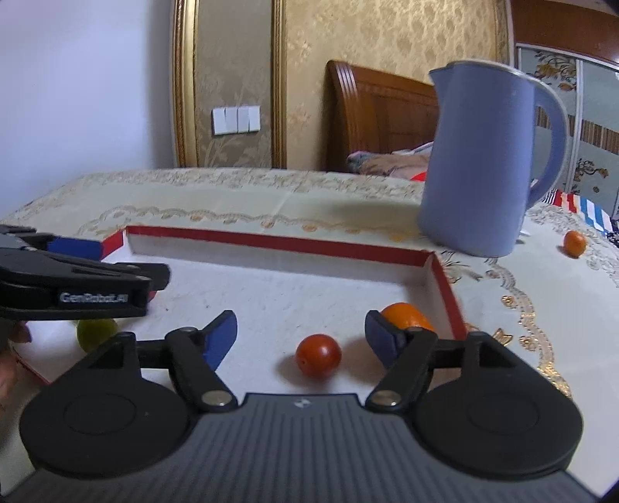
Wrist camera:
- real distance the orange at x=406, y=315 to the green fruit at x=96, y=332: 19.8 centimeters
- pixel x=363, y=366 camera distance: 16.9 centimeters
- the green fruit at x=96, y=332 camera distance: 15.4 centimeters
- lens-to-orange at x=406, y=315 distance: 14.7 centimeters
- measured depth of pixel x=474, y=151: 27.1 centimeters
